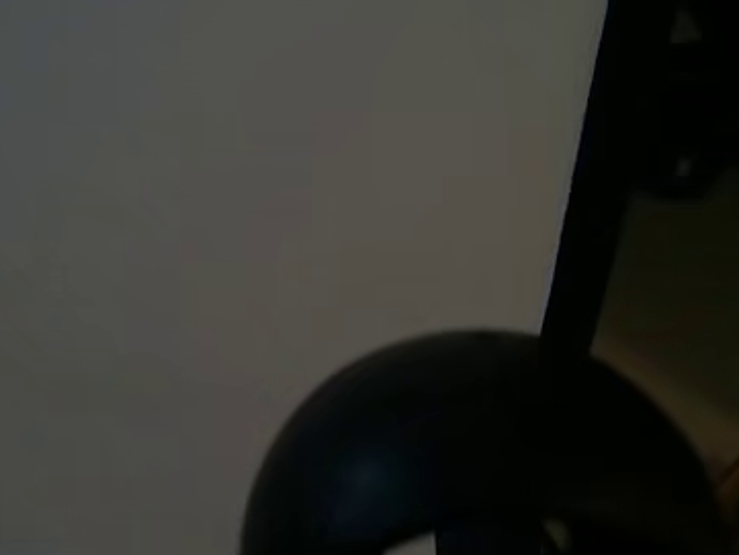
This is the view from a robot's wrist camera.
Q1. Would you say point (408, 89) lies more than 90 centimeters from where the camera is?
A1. No.

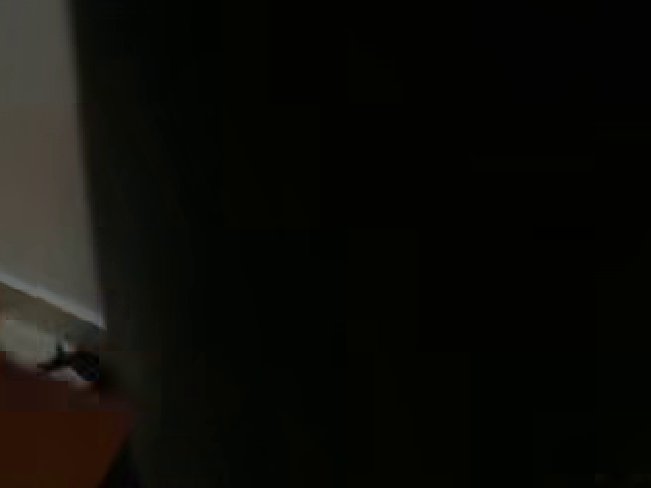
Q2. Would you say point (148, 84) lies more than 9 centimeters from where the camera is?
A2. No.

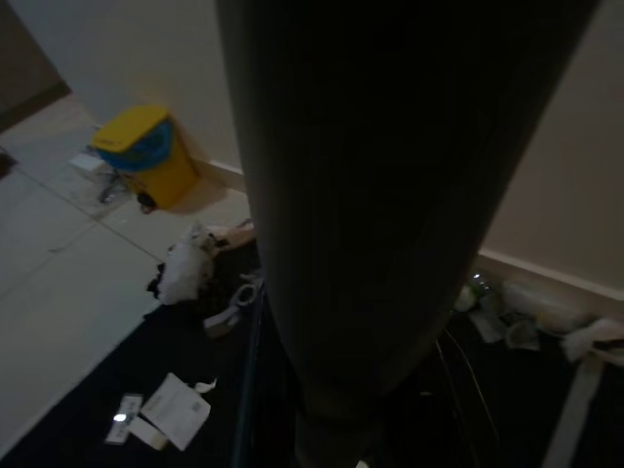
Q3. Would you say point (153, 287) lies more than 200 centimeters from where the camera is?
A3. No.

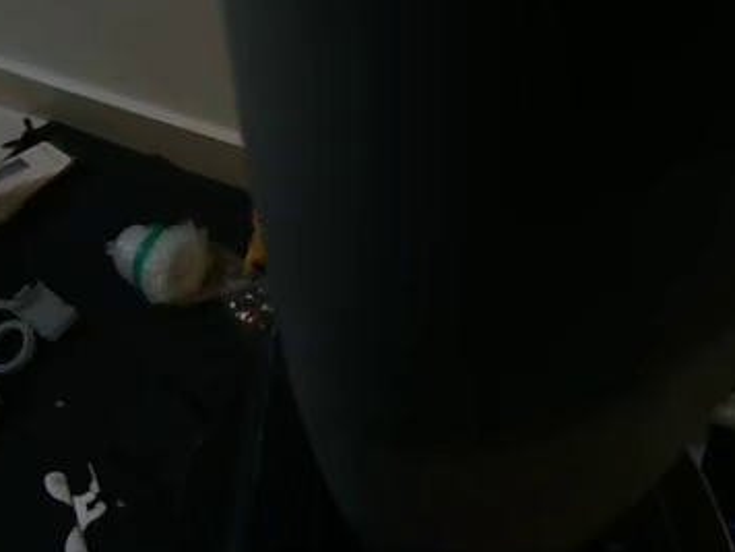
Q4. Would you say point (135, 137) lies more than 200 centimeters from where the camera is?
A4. No.

